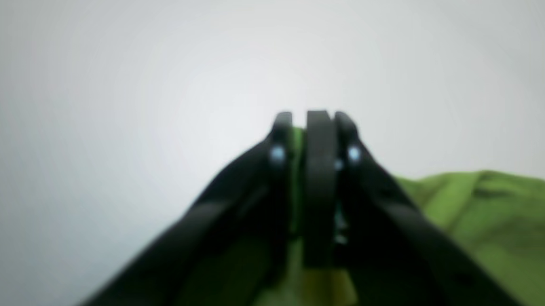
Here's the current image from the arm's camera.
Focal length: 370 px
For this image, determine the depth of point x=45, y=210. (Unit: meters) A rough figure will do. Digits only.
0.16

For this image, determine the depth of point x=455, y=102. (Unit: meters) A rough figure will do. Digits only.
0.19

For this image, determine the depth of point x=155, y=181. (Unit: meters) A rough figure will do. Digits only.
0.17

